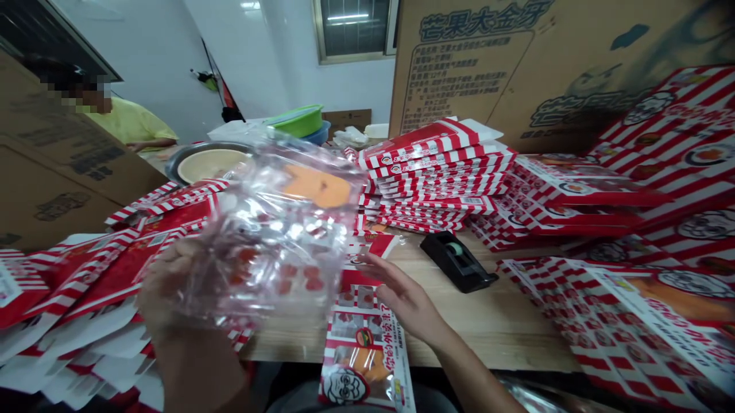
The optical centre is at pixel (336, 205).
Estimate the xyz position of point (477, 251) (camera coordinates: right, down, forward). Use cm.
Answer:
(34.2, 14.9, 44.0)

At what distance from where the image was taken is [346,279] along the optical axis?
0.36m

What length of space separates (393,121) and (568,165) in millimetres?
357

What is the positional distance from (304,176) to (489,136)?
12.17 inches

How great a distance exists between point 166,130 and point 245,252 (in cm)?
163.7

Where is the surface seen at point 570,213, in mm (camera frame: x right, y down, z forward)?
(406, 19, 314)

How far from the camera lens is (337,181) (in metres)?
0.22

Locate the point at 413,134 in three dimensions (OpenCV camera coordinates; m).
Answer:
(0.161, -0.196, 0.377)

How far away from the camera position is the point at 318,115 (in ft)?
2.57

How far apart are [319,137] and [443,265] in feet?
2.66

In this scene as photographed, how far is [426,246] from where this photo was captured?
0.44 meters

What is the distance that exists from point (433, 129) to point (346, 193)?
279mm

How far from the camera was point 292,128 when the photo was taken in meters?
0.74

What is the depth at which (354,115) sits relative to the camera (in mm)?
1799

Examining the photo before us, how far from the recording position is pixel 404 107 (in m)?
0.36

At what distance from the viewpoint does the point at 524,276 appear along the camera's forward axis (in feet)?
1.21

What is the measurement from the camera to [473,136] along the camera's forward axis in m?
0.29

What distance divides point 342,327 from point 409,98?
0.57 m
